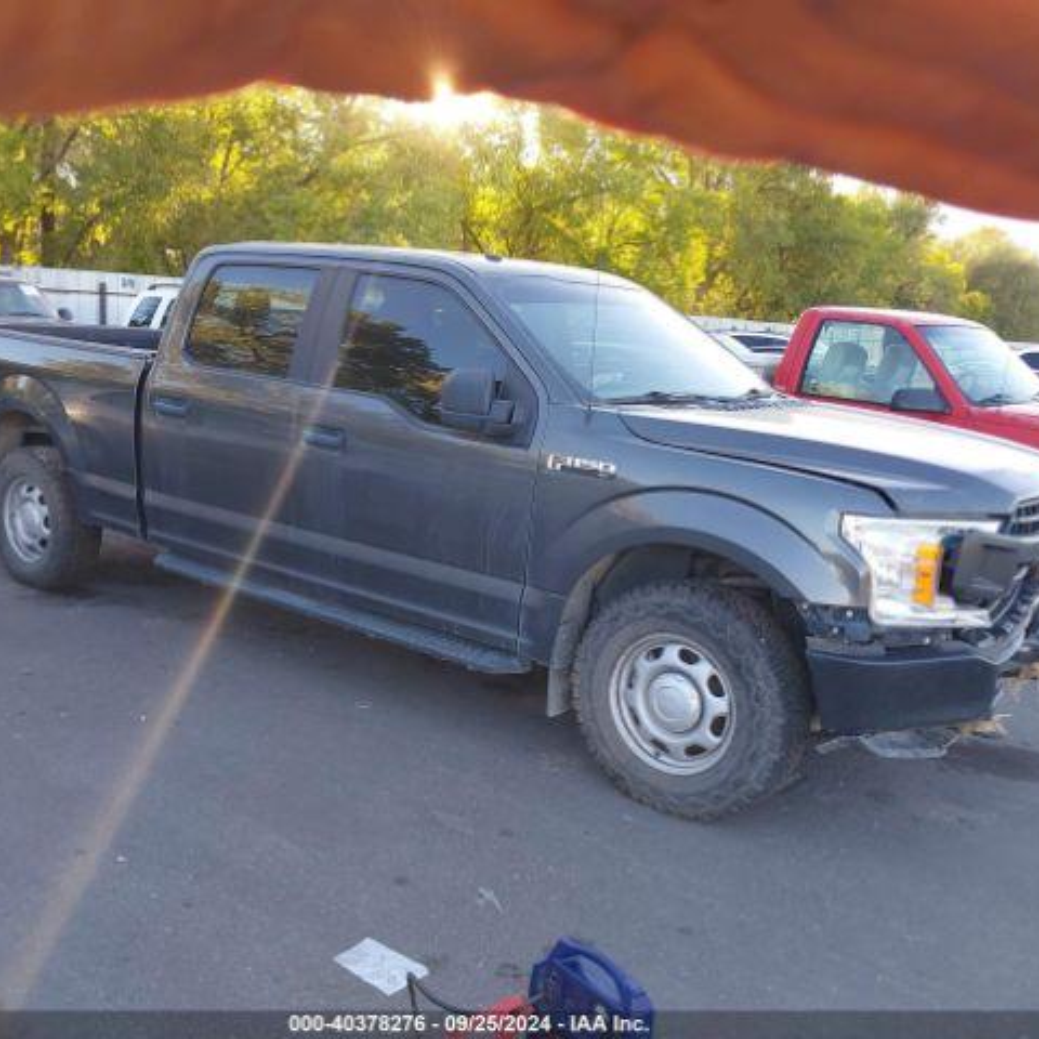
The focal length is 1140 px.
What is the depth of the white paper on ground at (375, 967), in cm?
306.2
